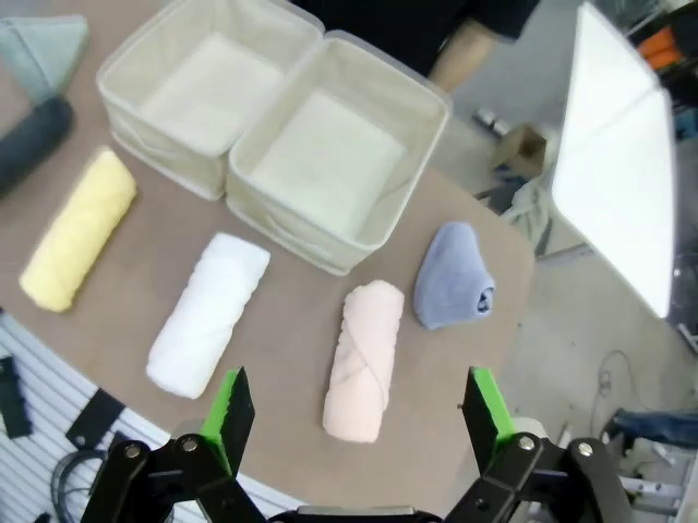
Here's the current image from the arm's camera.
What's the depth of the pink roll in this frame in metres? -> Approximately 0.526 meters
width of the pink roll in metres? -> Approximately 0.084 meters
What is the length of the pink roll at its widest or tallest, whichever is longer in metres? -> Approximately 0.228 meters
